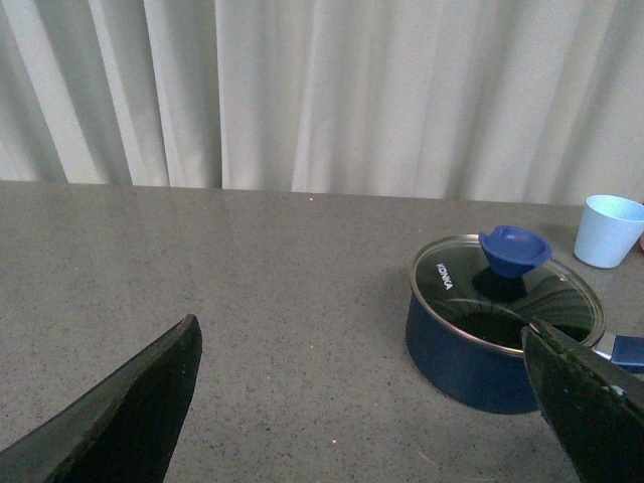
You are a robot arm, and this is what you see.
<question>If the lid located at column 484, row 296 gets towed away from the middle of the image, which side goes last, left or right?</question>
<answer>left</answer>
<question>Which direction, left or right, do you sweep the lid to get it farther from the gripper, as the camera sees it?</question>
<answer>right</answer>
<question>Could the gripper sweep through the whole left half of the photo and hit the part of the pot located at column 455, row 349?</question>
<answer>no</answer>
